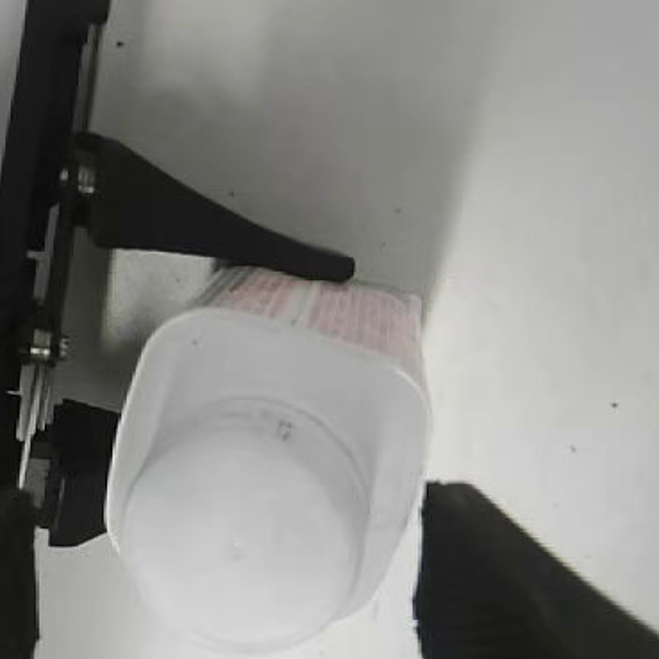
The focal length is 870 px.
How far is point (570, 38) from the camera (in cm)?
22.0
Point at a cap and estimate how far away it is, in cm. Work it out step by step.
Location: (238, 534)
Edge pixels: (193, 637), (304, 413)
Size in pixels = sqrt((304 - 193)**2 + (637 - 413)**2) = 250 px
Real size ~ 4.0 cm
Depth = focal length * real size / size in pixels = 870 * 4.0 / 250 = 13.9 cm
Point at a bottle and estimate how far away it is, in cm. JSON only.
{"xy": [377, 354], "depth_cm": 15.8}
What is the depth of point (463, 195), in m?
0.236
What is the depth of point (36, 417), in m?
0.227
